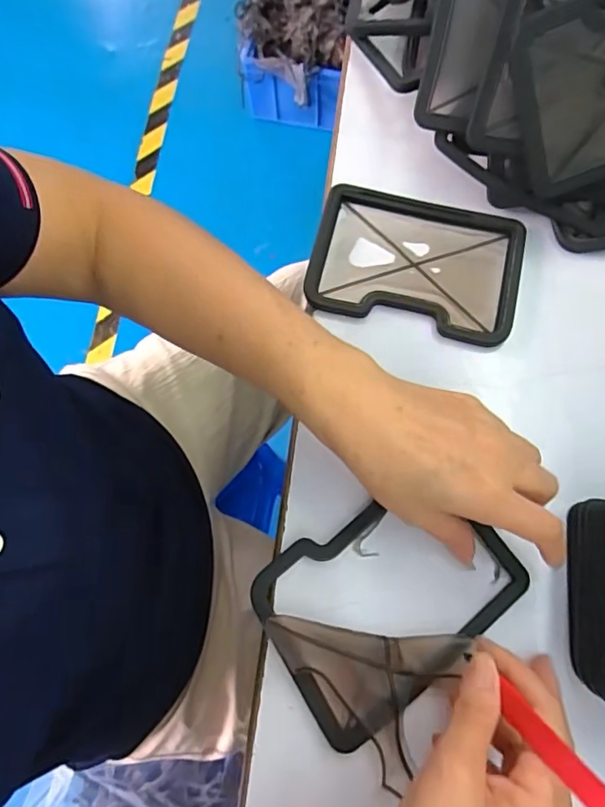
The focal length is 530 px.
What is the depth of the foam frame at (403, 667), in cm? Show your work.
Endpoints: (304, 702), (498, 535)
Real size ≈ 14.9 cm
Size in the image = √((498 - 304)² + (702 - 535)²) = 256 px
Depth = focal length × real size / size in the image = 530 × 14.9 / 256 = 30.8 cm
